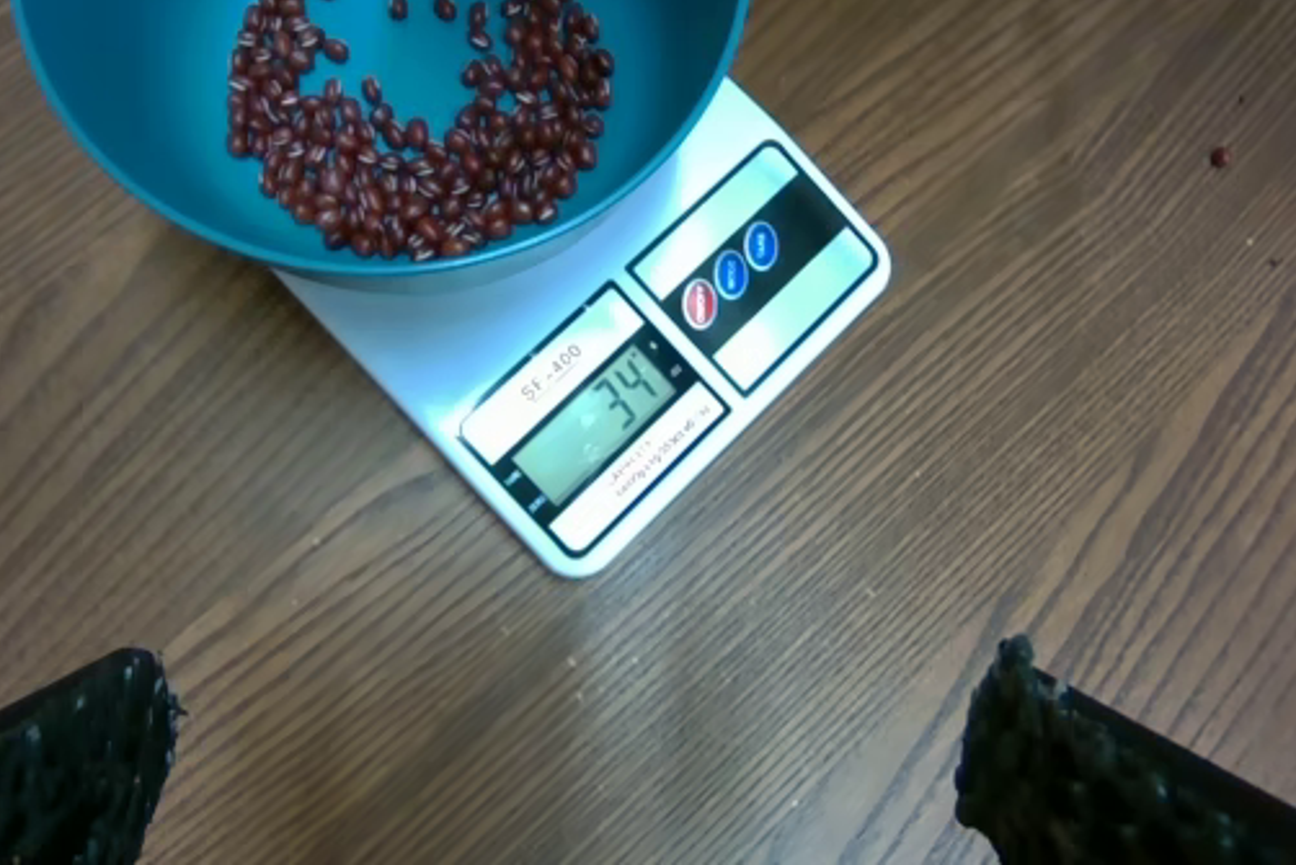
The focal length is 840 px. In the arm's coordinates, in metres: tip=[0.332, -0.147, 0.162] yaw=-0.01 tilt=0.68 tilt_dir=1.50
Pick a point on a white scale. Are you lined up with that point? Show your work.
White scale: pixel (582, 373)
Going straight down, the gripper lands at: (547, 630)
Error right in the picture ~ 0.009 m
Error up in the picture ~ 0.077 m
Picture right, in the arm's axes = (cos(yaw), sin(yaw)) = (cos(-0.01), sin(-0.01)) = (1.000, -0.010)
Picture up, in the arm's axes = (-sin(yaw), cos(yaw)) = (0.010, 1.000)
Move = error right * picture right + error up * picture up = 0.009 * (1.000, -0.010) + 0.077 * (0.010, 1.000) = (0.010, 0.077) m
Target = tip + move = (0.332, -0.147) + (0.010, 0.077) = (0.342, -0.070) m
Distance to move = sqrt(0.010**2 + 0.077**2) = 0.078 m
Lined up (within 0.02 m)? 0.078 >= 0.02, so no
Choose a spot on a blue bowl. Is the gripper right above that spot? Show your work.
Blue bowl: pixel (132, 1)
Going straight down, the gripper lands at: (547, 630)
Error right in the picture ~ -0.112 m
Error up in the picture ~ 0.160 m
Picture right, in the arm's axes = (cos(yaw), sin(yaw)) = (cos(-0.01), sin(-0.01)) = (1.000, -0.010)
Picture up, in the arm's axes = (-sin(yaw), cos(yaw)) = (0.010, 1.000)
Move = error right * picture right + error up * picture up = -0.112 * (1.000, -0.010) + 0.160 * (0.010, 1.000) = (-0.110, 0.161) m
Target = tip + move = (0.332, -0.147) + (-0.110, 0.161) = (0.222, 0.014) m
Distance to move = sqrt((-0.110)**2 + 0.161**2) = 0.195 m
Lined up (within 0.02 m)? 0.195 >= 0.02, so no
